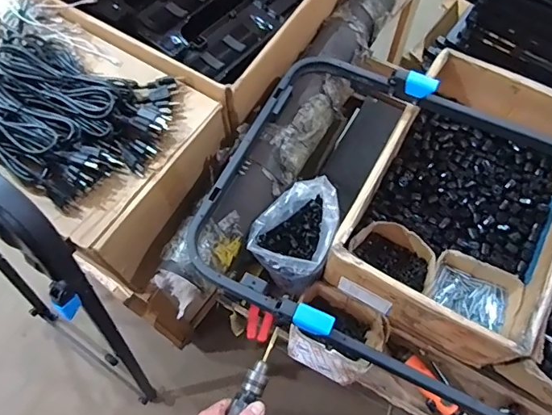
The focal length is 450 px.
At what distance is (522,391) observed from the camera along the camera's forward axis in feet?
2.65

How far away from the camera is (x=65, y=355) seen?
1.53m

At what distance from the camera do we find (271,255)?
79.8 cm

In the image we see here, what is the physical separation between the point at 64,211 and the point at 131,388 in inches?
37.17

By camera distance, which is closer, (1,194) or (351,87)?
(1,194)

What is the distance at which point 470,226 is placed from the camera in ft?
3.04

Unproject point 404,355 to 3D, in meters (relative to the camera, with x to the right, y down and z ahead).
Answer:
(0.242, 0.278, 0.844)

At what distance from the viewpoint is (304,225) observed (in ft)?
2.80

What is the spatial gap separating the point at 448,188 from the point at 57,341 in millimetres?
1343

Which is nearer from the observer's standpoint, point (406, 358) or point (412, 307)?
point (412, 307)

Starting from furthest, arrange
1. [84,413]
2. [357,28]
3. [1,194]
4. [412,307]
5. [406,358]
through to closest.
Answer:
[84,413]
[357,28]
[406,358]
[412,307]
[1,194]

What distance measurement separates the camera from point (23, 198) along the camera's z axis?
2.067ft

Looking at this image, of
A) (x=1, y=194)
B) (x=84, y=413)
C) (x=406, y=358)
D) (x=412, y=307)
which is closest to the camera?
(x=1, y=194)

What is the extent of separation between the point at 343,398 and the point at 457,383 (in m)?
0.65

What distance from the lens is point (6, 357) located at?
1.54 meters

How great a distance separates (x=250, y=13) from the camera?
106.1 cm

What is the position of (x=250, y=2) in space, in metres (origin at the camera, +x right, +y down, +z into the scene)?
(-0.061, -0.483, 1.068)

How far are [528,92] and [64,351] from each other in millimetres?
1549

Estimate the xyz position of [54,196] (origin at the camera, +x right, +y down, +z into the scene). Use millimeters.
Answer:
(-347, -17, 714)

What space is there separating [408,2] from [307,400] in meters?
1.30

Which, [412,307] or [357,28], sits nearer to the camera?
[412,307]

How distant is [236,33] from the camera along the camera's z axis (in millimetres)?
1042

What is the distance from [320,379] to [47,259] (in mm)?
1040
